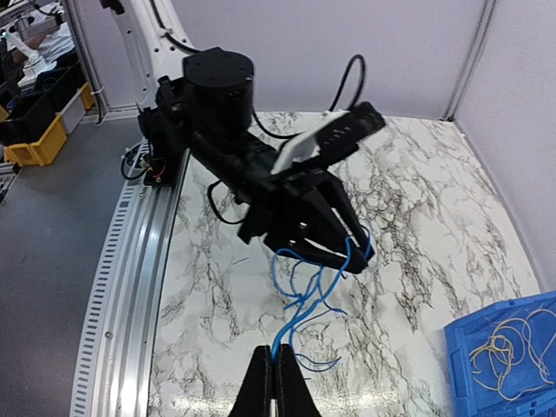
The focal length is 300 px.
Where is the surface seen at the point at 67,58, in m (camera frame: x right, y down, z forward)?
(-0.628, -0.456, 0.699)

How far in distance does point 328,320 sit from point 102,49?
2.588 feet

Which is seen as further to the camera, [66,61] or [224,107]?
[66,61]

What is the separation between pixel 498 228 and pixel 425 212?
0.606 feet

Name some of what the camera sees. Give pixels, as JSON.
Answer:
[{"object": "dark blue cables", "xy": [306, 300]}]

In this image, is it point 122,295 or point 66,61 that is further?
point 66,61

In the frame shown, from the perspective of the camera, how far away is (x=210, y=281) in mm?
444

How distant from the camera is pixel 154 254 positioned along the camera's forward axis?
47.4 centimetres

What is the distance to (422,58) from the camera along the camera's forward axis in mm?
660

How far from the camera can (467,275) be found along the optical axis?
17.48 inches

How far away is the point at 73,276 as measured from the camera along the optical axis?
0.439 meters

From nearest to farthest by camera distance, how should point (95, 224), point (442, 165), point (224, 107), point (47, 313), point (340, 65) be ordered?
point (224, 107)
point (47, 313)
point (95, 224)
point (442, 165)
point (340, 65)

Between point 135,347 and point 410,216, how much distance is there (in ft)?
1.705

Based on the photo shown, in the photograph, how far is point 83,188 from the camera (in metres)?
0.566

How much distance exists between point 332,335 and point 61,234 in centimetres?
52.6

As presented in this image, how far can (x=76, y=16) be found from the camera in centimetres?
52.0

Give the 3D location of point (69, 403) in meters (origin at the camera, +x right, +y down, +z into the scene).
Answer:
(-0.299, 0.291, 0.306)

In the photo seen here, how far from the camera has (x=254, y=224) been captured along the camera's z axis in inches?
9.92
